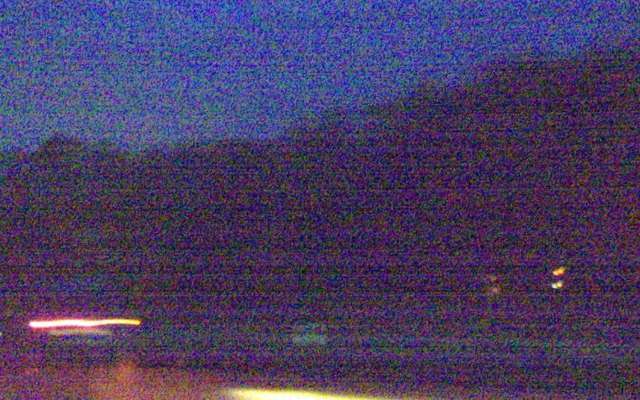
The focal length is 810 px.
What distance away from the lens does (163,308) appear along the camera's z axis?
23.8m

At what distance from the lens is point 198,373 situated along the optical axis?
29.7 ft

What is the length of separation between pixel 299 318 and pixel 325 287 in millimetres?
2311

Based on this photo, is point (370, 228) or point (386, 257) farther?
point (370, 228)

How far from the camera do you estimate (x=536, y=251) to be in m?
31.3

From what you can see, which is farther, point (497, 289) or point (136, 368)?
point (497, 289)

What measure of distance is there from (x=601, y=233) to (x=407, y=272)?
29.4 ft

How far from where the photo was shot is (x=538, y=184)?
32.3m

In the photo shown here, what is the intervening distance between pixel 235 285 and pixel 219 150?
22.4 ft

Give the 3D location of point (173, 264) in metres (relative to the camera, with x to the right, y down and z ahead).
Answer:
(-8.33, 3.55, 45.10)

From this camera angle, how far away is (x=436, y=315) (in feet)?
108

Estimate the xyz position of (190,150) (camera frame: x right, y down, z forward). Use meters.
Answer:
(-8.02, -2.96, 50.07)

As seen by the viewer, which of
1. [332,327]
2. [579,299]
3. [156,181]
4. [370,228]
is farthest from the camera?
[156,181]

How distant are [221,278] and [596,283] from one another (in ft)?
63.7

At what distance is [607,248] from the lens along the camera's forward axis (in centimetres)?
2854

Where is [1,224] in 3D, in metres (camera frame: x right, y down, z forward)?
(-23.01, 1.66, 57.14)

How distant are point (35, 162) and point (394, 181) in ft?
145

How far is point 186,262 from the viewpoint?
4392 cm

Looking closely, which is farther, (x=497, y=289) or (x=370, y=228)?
(x=370, y=228)

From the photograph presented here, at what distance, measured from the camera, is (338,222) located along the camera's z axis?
38608 millimetres

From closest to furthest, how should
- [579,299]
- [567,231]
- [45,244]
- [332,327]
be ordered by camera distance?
[579,299] < [567,231] < [332,327] < [45,244]

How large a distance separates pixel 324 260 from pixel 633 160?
13960mm

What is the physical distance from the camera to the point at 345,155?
40.2 m
